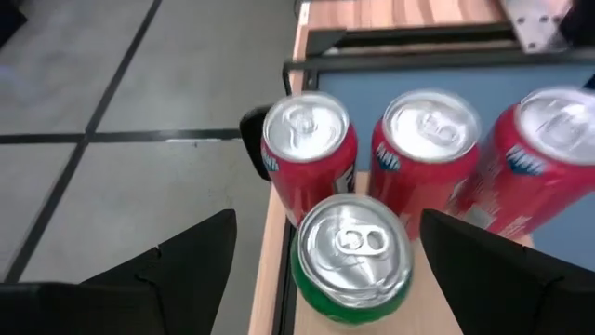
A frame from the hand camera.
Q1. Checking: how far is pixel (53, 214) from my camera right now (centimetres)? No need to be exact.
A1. Approximately 139 cm.

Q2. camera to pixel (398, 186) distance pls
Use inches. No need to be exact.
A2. Approximately 7 in.

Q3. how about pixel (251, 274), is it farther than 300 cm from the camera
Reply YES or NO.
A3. NO.

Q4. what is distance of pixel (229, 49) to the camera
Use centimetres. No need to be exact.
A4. Approximately 184 cm.

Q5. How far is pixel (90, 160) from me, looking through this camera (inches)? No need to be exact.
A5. Approximately 60 in.

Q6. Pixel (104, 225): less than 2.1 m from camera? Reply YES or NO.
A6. YES.

